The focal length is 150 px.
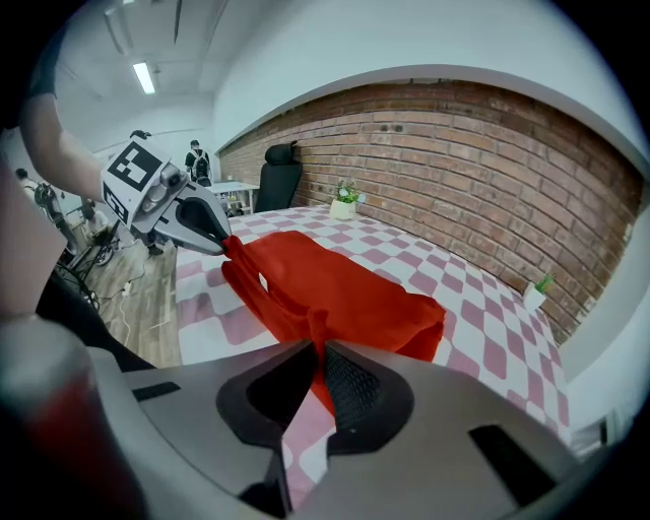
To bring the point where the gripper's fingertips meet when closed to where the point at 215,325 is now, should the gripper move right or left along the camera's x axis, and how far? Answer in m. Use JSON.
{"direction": "left", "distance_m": 0.149}

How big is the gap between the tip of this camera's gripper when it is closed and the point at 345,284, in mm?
174

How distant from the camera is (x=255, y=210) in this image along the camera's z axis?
4.086 ft

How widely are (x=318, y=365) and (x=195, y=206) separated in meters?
0.256

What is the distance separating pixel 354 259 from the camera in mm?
386

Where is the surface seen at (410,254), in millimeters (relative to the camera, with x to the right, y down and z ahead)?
(285, -36, 449)

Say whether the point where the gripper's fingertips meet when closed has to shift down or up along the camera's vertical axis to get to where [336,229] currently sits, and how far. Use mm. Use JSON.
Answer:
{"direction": "up", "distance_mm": 191}

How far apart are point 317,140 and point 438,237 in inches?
35.17

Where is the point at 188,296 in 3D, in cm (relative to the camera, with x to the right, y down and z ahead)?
(-24.2, 5.5, 22.4)

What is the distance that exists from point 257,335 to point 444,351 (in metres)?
0.282

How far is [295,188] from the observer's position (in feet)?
3.115

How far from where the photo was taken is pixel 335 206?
660 millimetres

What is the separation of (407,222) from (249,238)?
64.2 centimetres

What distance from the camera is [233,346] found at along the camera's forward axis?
172mm

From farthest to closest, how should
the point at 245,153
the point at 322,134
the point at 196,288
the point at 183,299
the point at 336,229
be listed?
1. the point at 245,153
2. the point at 322,134
3. the point at 336,229
4. the point at 196,288
5. the point at 183,299

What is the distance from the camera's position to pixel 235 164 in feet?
6.897

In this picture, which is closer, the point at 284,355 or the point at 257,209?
the point at 284,355

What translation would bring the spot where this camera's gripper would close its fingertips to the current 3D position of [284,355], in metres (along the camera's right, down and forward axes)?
(-0.015, 0.000, -0.024)

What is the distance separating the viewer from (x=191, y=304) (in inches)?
8.34

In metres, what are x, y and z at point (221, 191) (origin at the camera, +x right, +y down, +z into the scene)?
(-1.004, -0.750, 1.297)

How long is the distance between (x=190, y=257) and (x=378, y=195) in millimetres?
778

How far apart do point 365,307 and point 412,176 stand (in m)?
0.618

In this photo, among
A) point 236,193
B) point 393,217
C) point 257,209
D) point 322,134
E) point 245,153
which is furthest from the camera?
point 245,153

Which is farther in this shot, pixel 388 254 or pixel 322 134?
pixel 322 134

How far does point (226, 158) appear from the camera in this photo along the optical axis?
242.2 cm

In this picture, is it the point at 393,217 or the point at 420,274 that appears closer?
the point at 420,274

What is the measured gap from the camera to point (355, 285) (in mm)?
271
